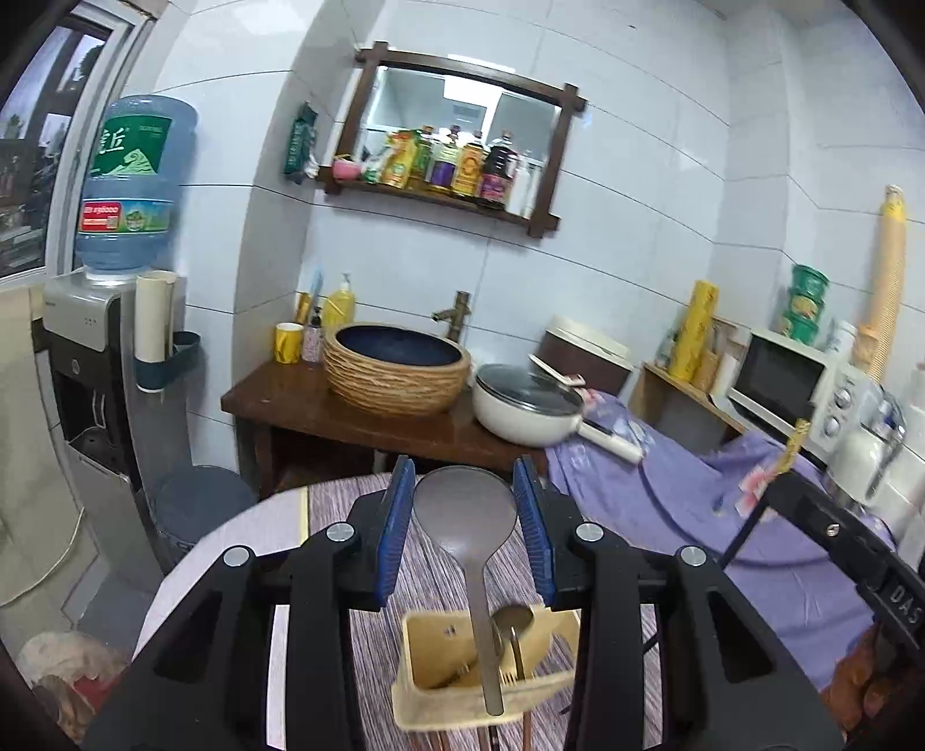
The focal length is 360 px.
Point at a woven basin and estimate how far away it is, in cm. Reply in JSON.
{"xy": [383, 368], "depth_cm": 72.8}
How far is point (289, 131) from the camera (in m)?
0.649
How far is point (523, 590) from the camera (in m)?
0.422
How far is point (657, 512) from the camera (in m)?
0.701
